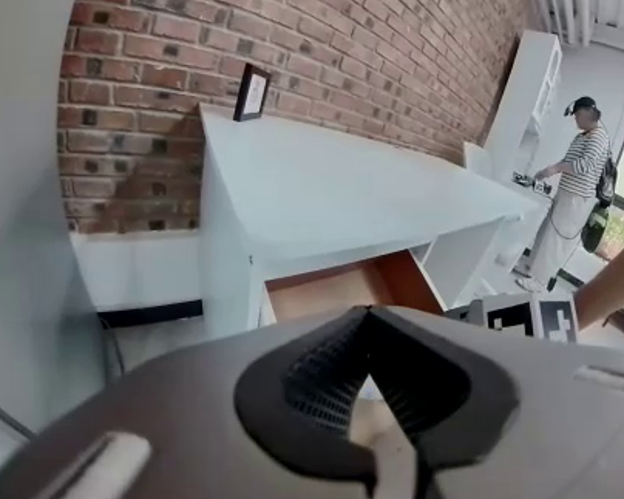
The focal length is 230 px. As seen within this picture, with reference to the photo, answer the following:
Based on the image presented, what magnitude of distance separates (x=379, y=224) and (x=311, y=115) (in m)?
0.65

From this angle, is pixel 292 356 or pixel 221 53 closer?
pixel 292 356

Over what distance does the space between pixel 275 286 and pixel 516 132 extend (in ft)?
5.94

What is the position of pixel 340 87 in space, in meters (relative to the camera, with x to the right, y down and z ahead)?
(0.075, -0.543, 0.659)

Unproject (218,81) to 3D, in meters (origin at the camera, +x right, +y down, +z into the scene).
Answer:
(-0.269, -0.417, 0.507)

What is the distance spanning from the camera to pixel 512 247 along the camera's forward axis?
41.98 inches

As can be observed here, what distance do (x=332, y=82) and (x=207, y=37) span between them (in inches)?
16.00

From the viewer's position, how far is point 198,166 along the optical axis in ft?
2.08

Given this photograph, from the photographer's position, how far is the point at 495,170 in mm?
1276

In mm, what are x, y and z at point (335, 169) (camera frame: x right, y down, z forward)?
(31, -111, 309)

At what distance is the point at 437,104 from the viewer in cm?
91.8

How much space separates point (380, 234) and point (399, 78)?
36.02 inches

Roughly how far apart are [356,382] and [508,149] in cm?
185.3

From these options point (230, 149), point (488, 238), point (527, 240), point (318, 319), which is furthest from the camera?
point (527, 240)

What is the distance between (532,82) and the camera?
2.791 ft

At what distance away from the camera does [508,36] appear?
0.79 meters

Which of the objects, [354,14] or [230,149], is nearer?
[230,149]

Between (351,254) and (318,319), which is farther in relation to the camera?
(351,254)

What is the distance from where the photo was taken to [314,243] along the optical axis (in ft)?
0.48

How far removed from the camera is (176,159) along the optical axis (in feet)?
1.94

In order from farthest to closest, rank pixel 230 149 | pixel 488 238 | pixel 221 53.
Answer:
pixel 488 238 → pixel 221 53 → pixel 230 149

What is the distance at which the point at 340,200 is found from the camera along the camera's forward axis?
0.709ft

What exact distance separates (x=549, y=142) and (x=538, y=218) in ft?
5.22
